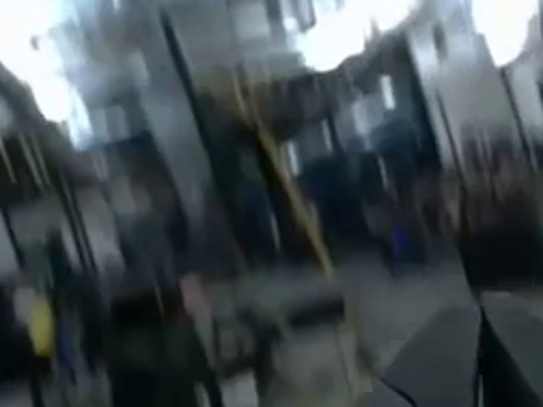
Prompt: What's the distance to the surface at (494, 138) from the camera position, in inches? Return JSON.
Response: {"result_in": 179.1}

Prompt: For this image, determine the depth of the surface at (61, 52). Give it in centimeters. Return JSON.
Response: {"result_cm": 448.2}

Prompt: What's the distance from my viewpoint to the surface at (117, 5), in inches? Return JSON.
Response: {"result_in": 171.0}

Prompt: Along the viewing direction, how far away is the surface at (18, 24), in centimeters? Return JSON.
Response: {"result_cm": 442.9}

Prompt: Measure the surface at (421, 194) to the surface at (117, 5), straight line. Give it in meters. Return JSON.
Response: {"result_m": 2.232}

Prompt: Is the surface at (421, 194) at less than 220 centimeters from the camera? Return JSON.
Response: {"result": false}

